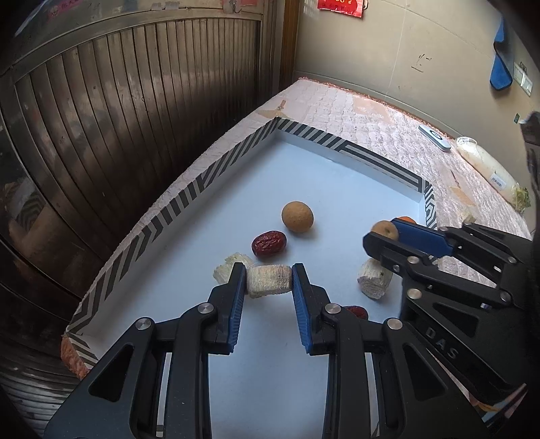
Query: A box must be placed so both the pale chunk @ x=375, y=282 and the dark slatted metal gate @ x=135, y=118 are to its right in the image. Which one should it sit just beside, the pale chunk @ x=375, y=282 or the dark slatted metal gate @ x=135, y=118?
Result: The dark slatted metal gate
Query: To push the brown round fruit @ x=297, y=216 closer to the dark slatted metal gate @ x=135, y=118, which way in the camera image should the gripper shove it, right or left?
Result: Left
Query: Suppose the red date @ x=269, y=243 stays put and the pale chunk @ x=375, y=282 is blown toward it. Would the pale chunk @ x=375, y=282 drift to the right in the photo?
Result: No
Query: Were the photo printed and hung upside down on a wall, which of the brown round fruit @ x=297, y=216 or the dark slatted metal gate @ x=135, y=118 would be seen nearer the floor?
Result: The dark slatted metal gate
